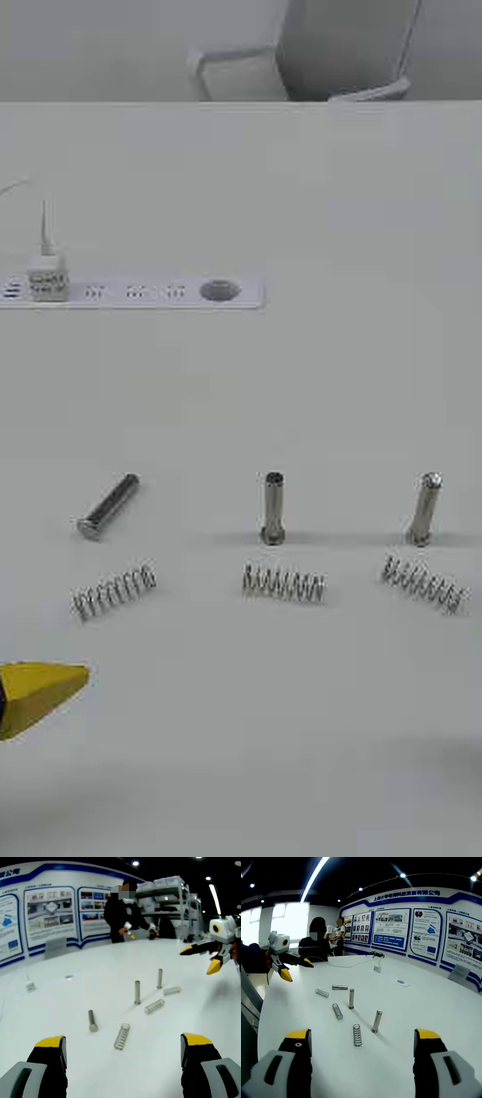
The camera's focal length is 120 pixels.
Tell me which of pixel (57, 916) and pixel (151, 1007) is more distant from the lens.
pixel (57, 916)
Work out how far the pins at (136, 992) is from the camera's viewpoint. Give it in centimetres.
27.7
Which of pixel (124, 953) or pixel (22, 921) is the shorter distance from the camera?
pixel (124, 953)
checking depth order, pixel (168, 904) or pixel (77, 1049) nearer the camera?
pixel (77, 1049)
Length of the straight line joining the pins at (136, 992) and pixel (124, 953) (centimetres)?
58.8
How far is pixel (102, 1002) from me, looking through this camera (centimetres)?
30.6
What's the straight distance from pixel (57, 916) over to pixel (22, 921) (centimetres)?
62.1
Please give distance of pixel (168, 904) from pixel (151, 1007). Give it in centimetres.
458.6
